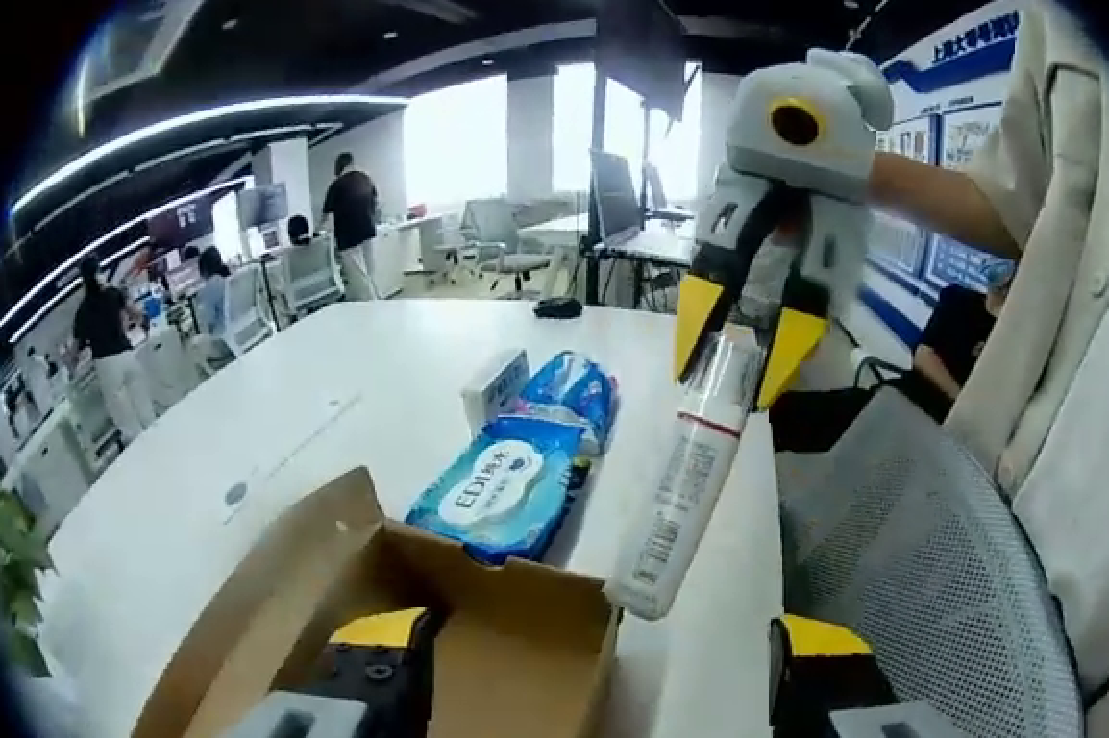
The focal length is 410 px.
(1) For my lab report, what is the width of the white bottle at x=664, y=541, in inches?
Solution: 1 inch
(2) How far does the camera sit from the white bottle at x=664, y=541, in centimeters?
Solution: 15 centimeters
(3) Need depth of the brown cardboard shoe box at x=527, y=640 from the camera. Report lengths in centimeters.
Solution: 25 centimeters
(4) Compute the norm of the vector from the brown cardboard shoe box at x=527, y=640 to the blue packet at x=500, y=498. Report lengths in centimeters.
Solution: 11 centimeters
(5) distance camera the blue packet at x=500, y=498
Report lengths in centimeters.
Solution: 31 centimeters
